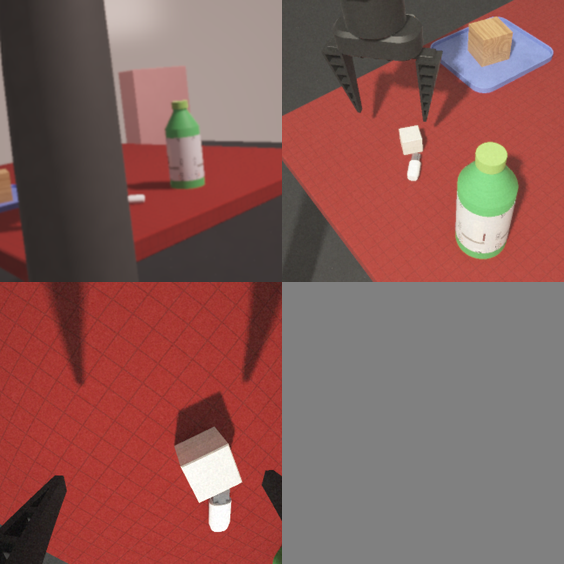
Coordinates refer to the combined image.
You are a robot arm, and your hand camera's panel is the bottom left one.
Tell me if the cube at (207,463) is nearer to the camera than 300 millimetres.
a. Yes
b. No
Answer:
a
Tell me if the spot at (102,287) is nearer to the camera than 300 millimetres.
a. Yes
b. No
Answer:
a
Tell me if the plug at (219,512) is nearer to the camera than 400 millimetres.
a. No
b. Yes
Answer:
b
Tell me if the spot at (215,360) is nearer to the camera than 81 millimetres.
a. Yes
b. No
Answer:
b
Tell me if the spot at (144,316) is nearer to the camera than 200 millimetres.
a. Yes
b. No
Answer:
a
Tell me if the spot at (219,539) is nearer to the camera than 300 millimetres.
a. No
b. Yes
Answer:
b
